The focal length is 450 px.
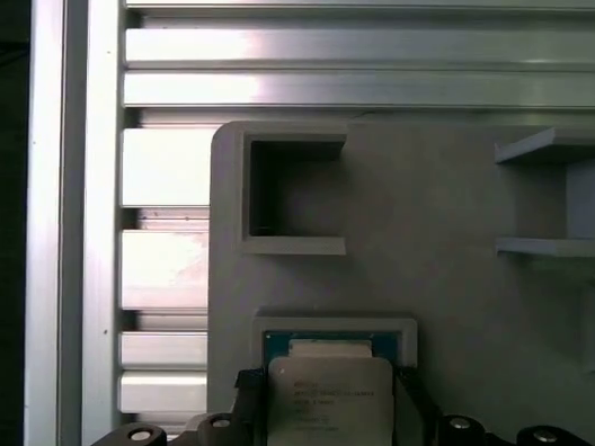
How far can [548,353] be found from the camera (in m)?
0.169

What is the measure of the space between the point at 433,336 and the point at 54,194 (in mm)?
157

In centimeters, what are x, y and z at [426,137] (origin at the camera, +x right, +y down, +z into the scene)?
(4.9, -3.3, 16.9)

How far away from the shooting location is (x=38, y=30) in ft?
0.576

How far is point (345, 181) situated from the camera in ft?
0.557

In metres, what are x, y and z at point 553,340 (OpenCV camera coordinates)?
(0.097, 0.045, 0.168)

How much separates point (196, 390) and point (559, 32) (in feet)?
0.665

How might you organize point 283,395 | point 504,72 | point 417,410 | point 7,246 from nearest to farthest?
point 417,410, point 283,395, point 504,72, point 7,246

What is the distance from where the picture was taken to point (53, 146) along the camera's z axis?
0.577 feet

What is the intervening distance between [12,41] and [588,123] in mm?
1215

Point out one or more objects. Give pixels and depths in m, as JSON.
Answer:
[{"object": "teal-rimmed pocket", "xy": [335, 330], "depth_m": 0.160}, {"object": "chip", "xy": [330, 416], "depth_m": 0.151}]

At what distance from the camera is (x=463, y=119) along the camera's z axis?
176 millimetres

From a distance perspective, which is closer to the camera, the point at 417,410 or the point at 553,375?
the point at 417,410

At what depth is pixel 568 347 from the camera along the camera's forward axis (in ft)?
0.553

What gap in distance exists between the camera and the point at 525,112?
0.176 m

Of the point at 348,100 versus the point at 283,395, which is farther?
the point at 348,100

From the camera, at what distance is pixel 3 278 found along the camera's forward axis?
40.01 inches

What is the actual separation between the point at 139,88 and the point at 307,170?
0.076 m
